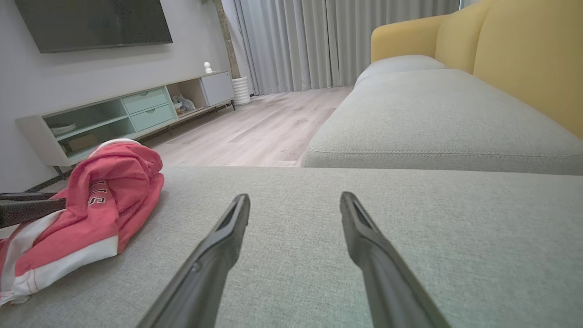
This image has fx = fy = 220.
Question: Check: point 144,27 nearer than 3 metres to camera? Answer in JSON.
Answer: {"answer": true}

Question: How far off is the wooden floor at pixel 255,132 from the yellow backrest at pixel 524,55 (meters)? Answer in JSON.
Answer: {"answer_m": 1.66}

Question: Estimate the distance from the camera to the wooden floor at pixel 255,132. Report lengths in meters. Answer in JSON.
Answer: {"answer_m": 1.95}

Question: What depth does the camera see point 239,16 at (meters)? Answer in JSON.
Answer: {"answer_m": 3.37}

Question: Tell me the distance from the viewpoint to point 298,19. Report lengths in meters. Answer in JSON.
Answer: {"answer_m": 3.13}

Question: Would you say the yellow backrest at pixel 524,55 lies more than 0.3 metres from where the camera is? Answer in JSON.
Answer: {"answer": true}

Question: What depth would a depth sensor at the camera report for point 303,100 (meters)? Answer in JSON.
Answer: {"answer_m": 2.85}

